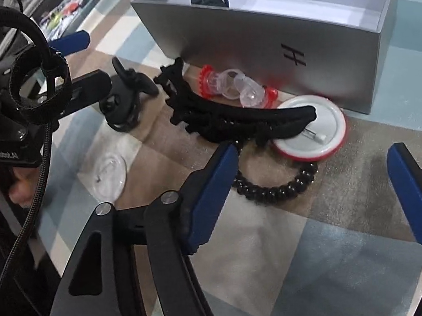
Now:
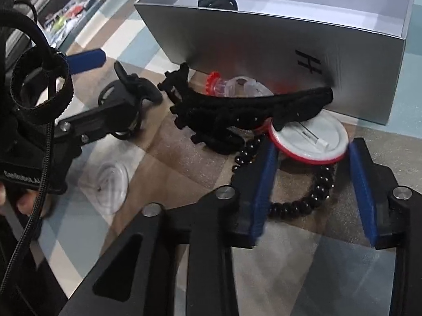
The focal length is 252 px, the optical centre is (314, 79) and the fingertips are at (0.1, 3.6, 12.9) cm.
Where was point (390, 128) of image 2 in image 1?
[373, 117]
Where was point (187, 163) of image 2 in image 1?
[182, 152]
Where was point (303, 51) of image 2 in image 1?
[288, 45]
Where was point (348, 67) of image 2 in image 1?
[330, 60]
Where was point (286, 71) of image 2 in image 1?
[274, 64]
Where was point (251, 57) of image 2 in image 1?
[241, 51]
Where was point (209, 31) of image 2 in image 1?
[201, 27]
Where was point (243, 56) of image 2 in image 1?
[234, 50]
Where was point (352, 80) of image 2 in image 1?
[335, 72]
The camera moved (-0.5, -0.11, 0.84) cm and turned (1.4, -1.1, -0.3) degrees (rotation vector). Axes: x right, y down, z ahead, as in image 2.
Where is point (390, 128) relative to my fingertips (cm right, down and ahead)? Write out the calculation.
Same point in image 1: (373, 117)
Lens distortion: too large to triangulate
Depth ~ 13.3 cm
Right of the camera ~ 4.2 cm
Down from the camera ~ 2.7 cm
From the fingertips = (right, down, depth) - fingertips = (4.2, 2.7, 13.3) - (0.1, 3.6, 12.9) = (4.1, -0.9, 0.4) cm
Between the fingers? maybe
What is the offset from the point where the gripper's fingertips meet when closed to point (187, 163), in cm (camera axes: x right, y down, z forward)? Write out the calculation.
Same point in image 1: (182, 152)
Lens distortion: too large to triangulate
Depth ~ 13.3 cm
Right of the camera ~ -7.7 cm
Down from the camera ~ 5.1 cm
From the fingertips = (right, down, depth) - fingertips = (-7.7, 5.1, 13.3) - (0.1, 3.6, 12.9) = (-7.8, 1.5, 0.4) cm
Between the fingers? no
